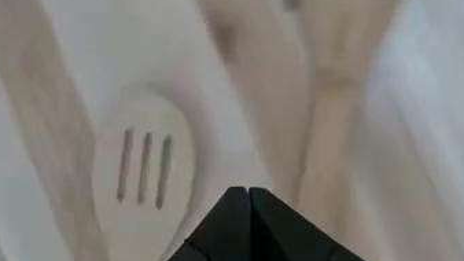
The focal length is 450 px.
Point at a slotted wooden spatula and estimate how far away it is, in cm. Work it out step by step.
Location: (143, 161)
Opposite edges: (94, 192), (190, 192)
Size in pixels = 190 - 94 = 96 px
True size ~ 5.9 cm
Distance = focal length * true size / size in pixels = 450 * 5.9 / 96 = 27.7 cm
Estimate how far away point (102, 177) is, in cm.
26.8
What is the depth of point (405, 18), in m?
0.231
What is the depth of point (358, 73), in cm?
23.7
